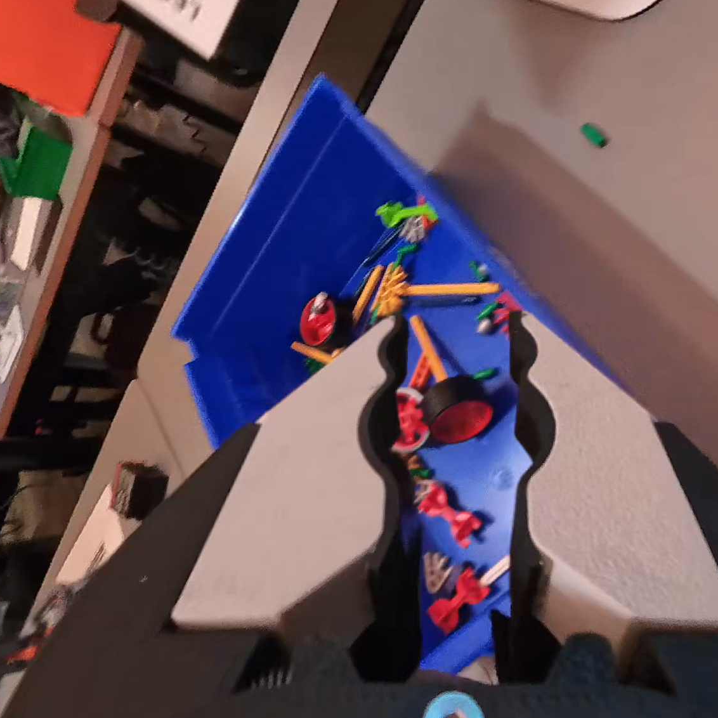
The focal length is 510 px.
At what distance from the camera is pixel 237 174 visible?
581mm

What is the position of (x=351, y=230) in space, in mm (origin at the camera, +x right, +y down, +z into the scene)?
(-1, -95, 389)

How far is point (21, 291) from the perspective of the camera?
6.364 feet

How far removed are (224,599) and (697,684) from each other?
0.057 metres

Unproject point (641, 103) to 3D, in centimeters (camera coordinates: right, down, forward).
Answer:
(15.8, -14.3, 26.3)

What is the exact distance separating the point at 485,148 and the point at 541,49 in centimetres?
6.8

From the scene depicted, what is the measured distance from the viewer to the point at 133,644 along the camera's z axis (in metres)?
0.066

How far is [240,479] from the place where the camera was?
8.6 centimetres

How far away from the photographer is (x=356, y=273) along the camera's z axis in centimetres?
41.7

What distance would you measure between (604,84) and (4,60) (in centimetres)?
163.0

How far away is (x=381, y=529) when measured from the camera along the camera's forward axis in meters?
0.074

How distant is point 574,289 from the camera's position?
0.280m

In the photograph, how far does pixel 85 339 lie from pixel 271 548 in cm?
279.7

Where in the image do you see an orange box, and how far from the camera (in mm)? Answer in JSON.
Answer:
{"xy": [21, 7], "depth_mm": 1390}

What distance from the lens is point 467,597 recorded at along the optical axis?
11.45 inches
